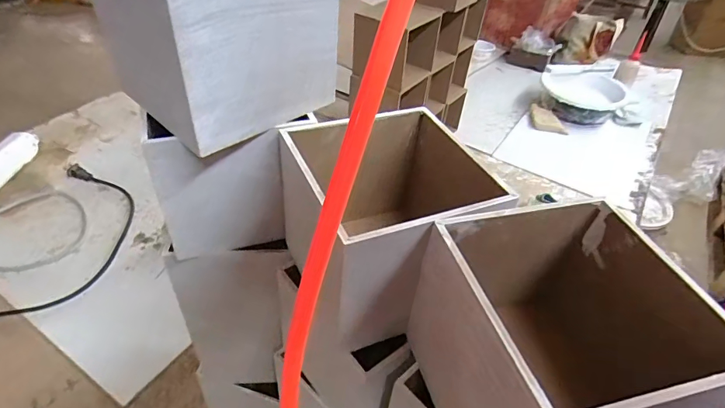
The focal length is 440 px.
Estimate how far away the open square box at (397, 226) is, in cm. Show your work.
Edges: (397, 111), (397, 335)
True size ~ 15.7 cm
Size in the image = 335 - 111 = 224 px
Depth = focal length * true size / size in the image = 440 * 15.7 / 224 = 30.8 cm
